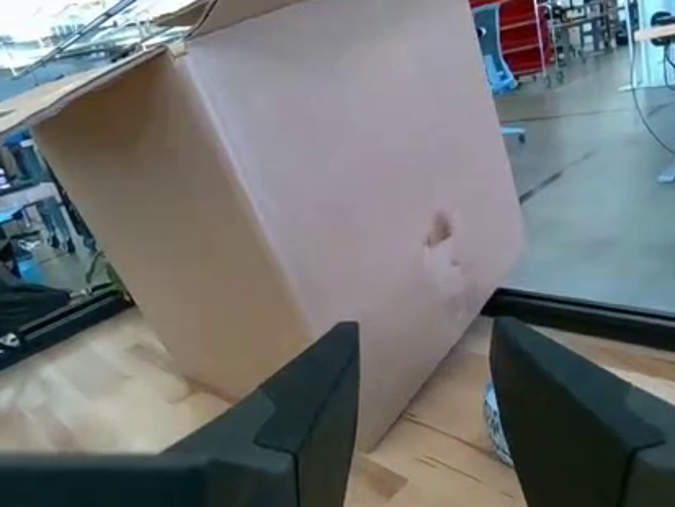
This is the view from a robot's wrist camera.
### Need depth of the surface at (216, 67) from the camera.
around 25.2 cm

### Pick the nearer of the surface at (376, 215) and the surface at (296, 103).
the surface at (296, 103)

### What's the distance from my viewpoint to the surface at (497, 221)?
around 45.2 cm

### What's the distance to the surface at (670, 179) from the camera position?
around 275.4 cm

### Tell me how far it is between the surface at (216, 67) and the surface at (376, 118).
around 11.3 cm

### the camera and the surface at (293, 182) more than 20 cm apart?
yes

### Estimate the real-world distance between the surface at (670, 179) and the surface at (293, 182).
around 310.5 cm

